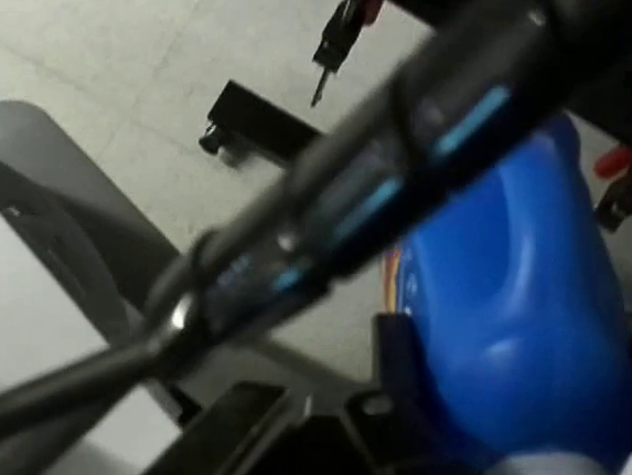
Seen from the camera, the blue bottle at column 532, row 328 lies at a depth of 132 millimeters.
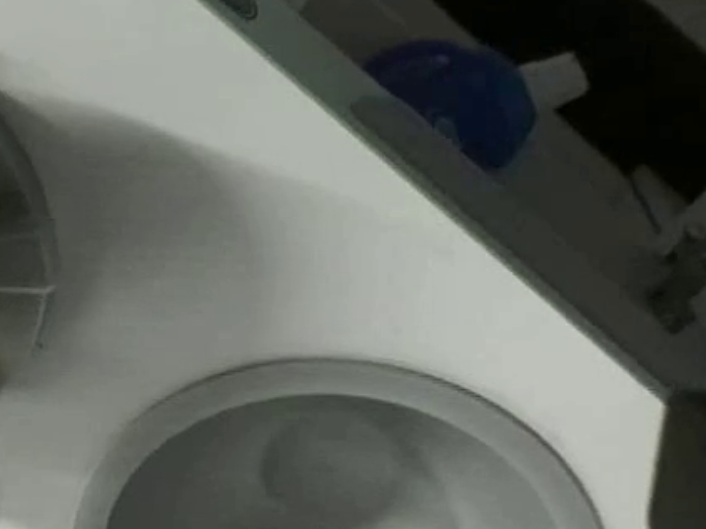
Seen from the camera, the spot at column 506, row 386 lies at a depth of 348 millimeters.
